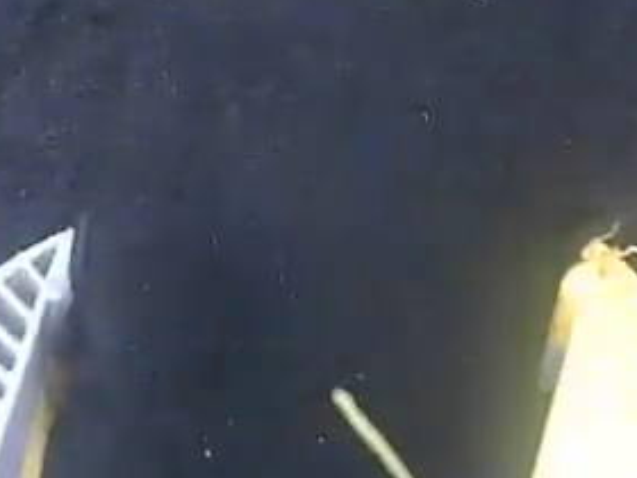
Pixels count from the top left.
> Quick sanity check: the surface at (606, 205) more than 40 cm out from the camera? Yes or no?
no
